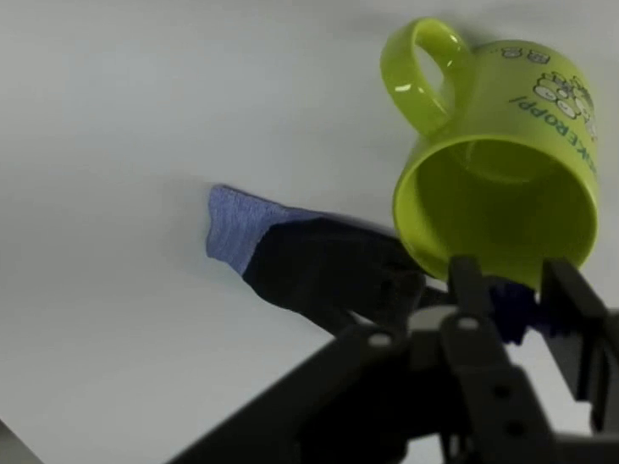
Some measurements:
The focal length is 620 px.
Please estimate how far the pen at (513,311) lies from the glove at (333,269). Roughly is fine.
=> 27 centimetres
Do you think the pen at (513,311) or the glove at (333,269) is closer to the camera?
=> the pen
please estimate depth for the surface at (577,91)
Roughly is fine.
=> 28 centimetres
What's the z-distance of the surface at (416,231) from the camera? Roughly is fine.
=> 28 centimetres
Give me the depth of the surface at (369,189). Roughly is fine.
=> 39 centimetres
